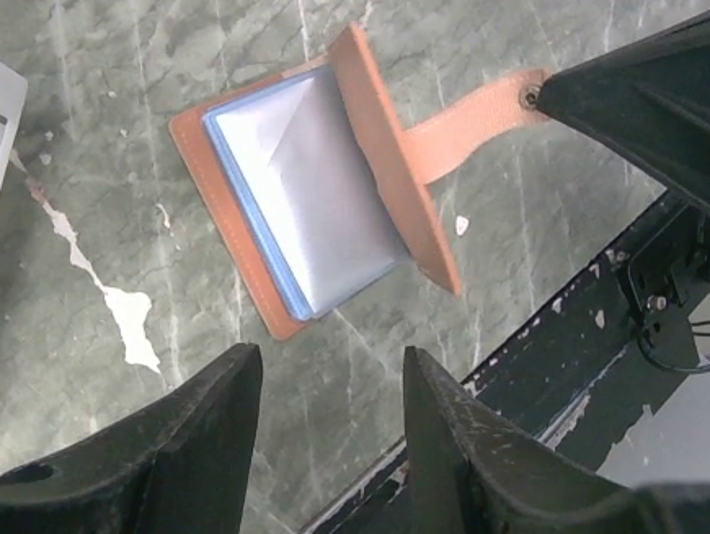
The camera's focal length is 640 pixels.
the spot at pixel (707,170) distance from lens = 20.8 centimeters
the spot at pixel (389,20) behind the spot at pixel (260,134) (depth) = 4.9 centimeters
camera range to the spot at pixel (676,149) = 21.2 centimeters
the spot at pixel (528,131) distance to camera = 36.9 centimeters
